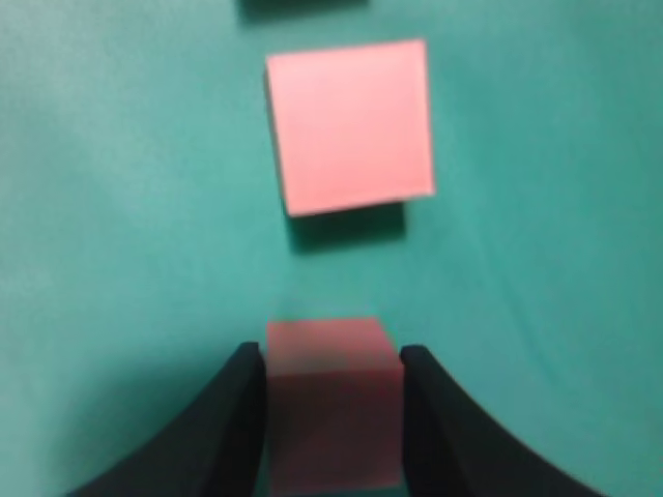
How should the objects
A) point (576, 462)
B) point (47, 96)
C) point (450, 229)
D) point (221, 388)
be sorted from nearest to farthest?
point (221, 388) < point (47, 96) < point (450, 229) < point (576, 462)

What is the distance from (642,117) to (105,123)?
0.449 feet

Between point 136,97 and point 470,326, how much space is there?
0.11m

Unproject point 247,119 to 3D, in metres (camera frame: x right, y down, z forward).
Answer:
(-0.021, -0.026, 0.122)

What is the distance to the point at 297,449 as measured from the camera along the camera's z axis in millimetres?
103

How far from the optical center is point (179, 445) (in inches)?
3.00

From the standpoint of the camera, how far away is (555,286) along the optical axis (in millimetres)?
146

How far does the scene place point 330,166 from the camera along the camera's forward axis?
0.10m

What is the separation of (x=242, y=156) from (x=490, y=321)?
8.3 centimetres

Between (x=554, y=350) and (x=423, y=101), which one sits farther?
(x=554, y=350)

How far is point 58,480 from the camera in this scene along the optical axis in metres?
0.14

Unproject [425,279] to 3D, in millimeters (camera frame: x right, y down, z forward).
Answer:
(25, 13, 139)

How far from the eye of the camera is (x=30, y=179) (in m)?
0.12

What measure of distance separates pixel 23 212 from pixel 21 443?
2.47 inches

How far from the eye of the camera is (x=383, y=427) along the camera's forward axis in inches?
4.13

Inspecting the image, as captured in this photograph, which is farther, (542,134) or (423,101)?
(542,134)

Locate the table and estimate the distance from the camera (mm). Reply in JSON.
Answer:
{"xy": [124, 206], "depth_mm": 123}

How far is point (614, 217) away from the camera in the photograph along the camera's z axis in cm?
14.3
